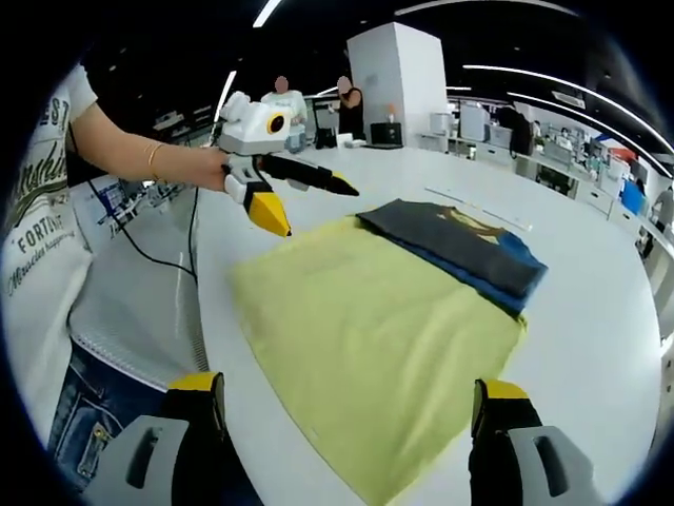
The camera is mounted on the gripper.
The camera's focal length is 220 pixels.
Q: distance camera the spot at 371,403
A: It's 16.7 centimetres away.
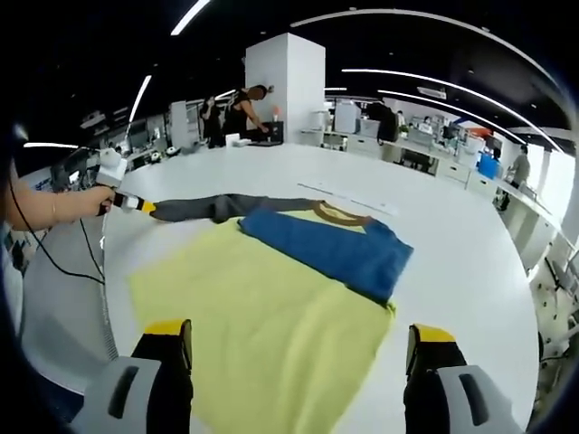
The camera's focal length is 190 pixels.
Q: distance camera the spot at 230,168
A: It's 75.5 centimetres away.
